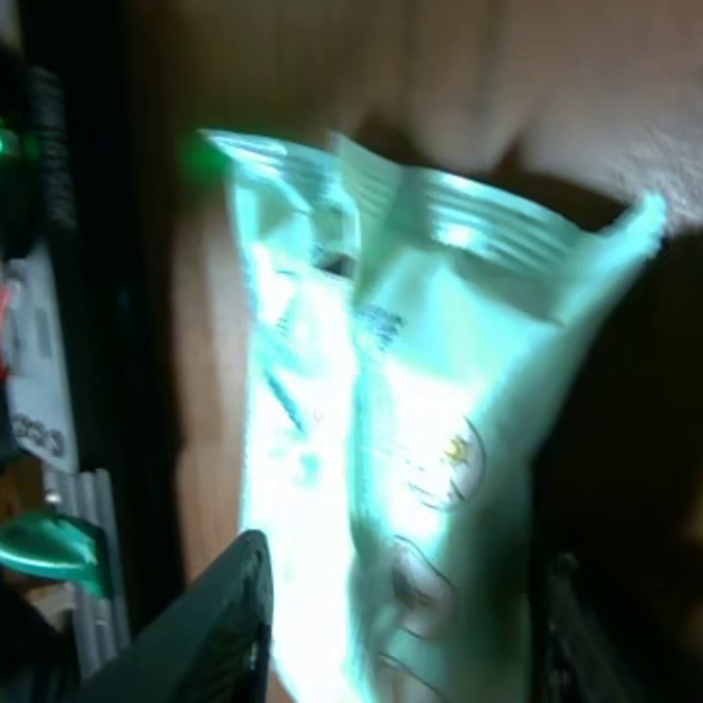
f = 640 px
Q: Check whether the pale green wipes pack @ column 434, row 291 sits less than 0.09m away from the jaw tips.
(A) No
(B) Yes
A: (B)
